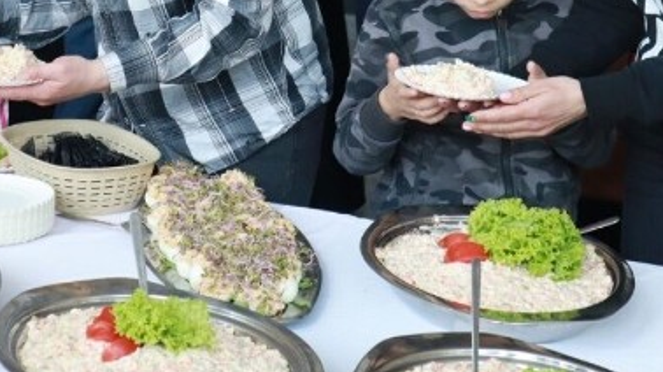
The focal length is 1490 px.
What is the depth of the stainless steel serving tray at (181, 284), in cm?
184.1
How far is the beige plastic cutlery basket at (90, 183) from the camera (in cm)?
208.8
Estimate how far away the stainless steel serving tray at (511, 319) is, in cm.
183.0
